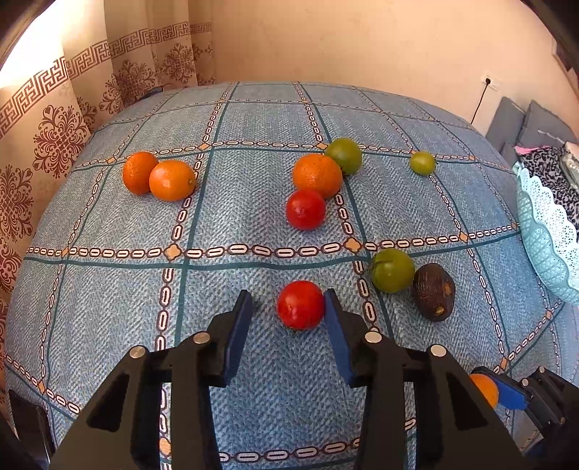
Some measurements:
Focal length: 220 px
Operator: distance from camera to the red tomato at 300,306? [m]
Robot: 0.109 m
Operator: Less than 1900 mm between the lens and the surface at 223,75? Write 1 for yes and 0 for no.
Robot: 1
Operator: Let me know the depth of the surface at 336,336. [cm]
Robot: 8.9 cm
